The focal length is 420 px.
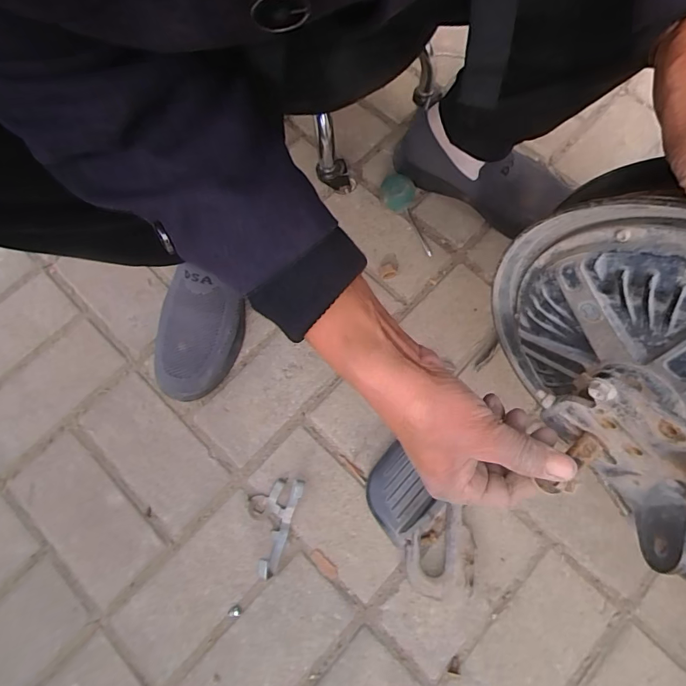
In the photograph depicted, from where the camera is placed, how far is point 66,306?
55.7cm

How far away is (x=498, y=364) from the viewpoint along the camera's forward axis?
523 mm

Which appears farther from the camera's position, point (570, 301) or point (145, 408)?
point (145, 408)

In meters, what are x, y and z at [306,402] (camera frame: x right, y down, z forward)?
(-0.045, 0.072, 0.518)

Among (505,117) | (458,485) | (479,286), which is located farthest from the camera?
(479,286)

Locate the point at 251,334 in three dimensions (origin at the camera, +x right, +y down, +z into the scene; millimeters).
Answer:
(-117, -11, 542)

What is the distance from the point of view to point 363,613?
0.452 metres

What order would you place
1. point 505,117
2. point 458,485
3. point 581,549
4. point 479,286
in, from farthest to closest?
point 479,286, point 581,549, point 505,117, point 458,485

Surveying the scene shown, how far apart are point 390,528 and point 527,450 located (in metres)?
0.252

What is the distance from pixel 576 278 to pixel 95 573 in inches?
21.67

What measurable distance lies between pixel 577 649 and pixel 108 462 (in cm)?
56.3

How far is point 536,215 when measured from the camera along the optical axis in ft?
1.802

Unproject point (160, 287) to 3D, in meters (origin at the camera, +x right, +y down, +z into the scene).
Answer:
(-0.246, -0.075, 0.572)

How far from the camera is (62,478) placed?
0.493m

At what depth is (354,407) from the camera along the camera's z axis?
510 millimetres

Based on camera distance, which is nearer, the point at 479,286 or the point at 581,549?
the point at 581,549

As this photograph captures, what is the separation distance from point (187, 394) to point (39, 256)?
30.4 cm

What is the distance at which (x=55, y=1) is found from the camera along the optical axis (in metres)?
0.149

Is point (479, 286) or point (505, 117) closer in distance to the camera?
point (505, 117)

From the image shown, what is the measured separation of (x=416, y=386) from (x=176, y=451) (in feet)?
1.182

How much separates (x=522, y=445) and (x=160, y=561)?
0.413 metres

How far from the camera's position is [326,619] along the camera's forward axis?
44.8 cm

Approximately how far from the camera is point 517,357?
0.408 meters
